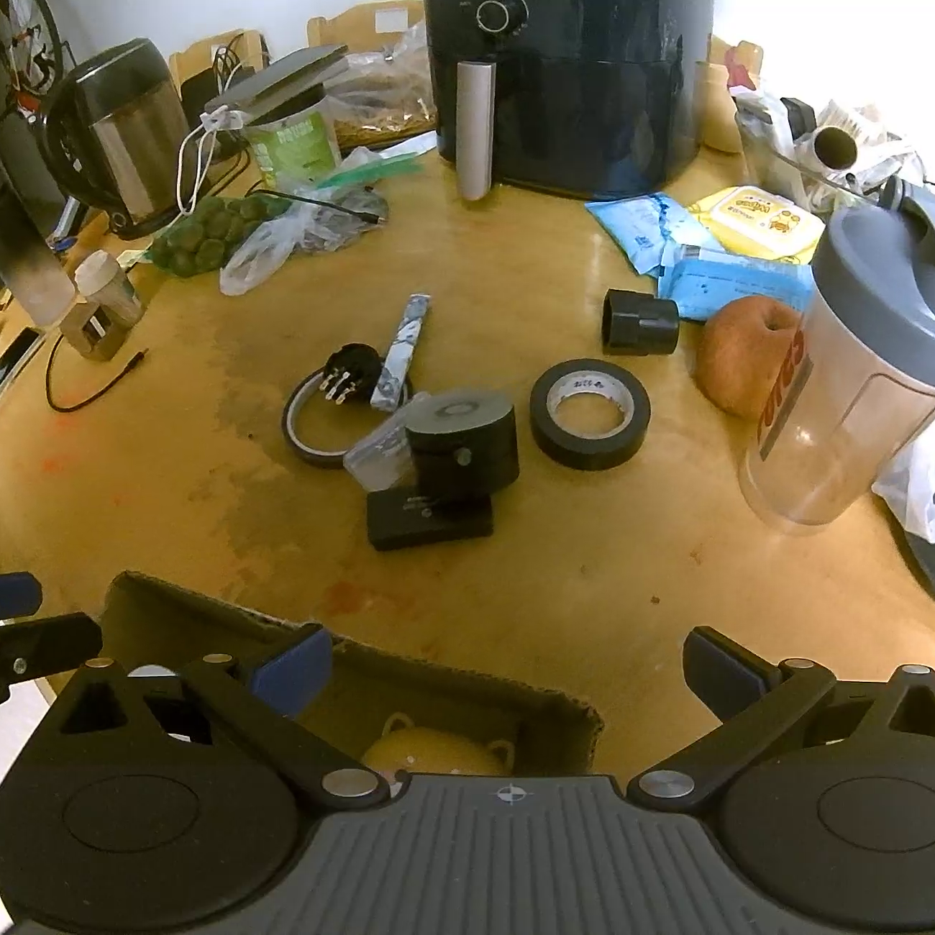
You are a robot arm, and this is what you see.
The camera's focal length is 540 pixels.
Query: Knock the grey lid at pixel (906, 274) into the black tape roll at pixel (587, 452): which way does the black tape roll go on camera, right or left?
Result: Left
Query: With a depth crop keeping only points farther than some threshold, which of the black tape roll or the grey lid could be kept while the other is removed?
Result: The black tape roll
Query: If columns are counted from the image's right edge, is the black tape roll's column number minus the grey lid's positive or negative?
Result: Positive
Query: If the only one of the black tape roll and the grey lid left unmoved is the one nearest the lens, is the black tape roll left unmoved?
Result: No
